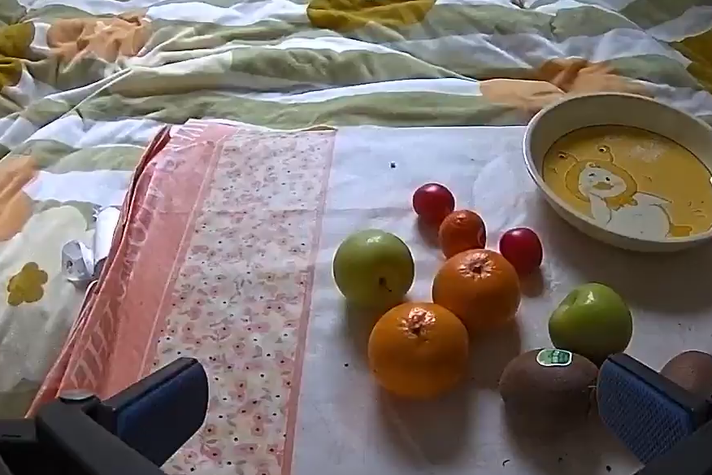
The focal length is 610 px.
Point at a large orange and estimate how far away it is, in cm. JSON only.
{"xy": [418, 348], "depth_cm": 34.6}
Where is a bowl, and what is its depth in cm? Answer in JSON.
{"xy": [584, 109], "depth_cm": 55.1}
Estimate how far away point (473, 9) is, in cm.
102.7
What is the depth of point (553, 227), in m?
0.475
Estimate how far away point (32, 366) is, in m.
0.643
